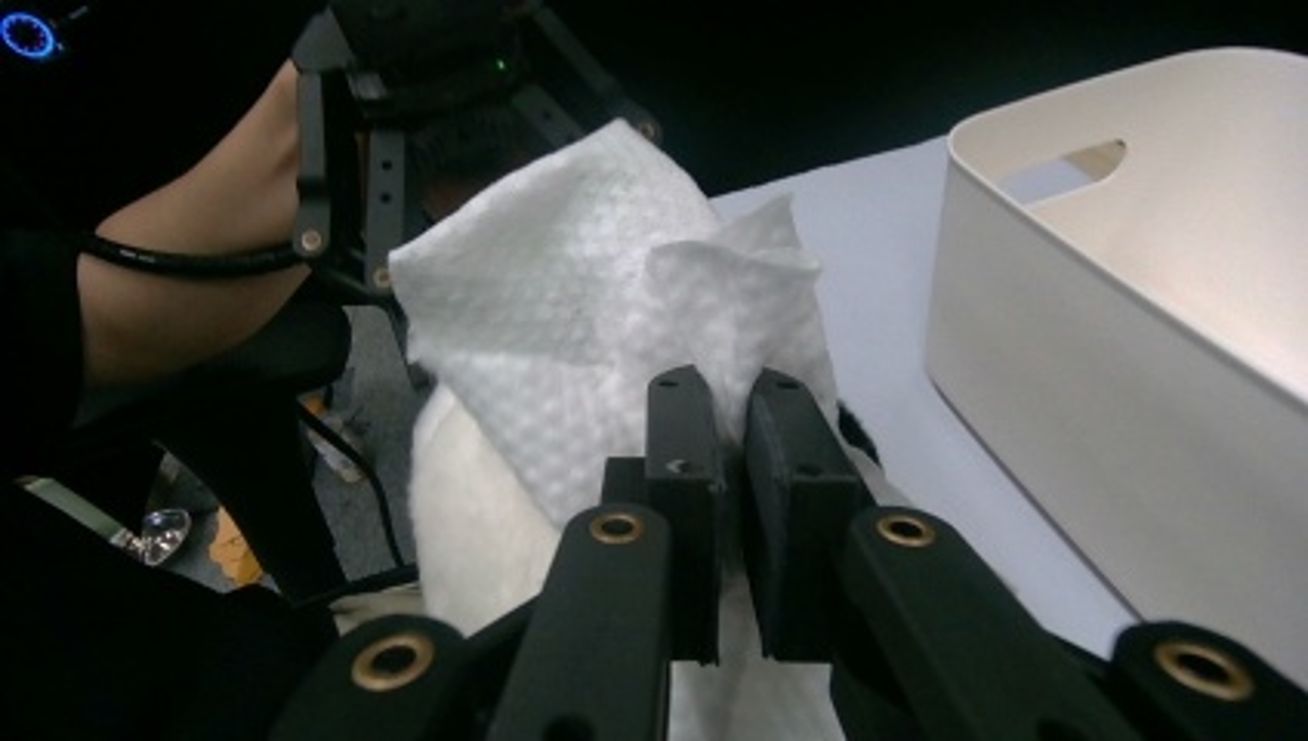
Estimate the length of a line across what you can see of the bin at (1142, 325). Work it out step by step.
Actual size ≈ 25.1 cm
Opposite edges: (1116, 72), (1116, 597)
Size in pixels = 597 - 72 = 525 px
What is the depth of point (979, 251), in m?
0.298
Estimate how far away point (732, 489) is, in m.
0.097
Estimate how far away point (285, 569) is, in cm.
59.4
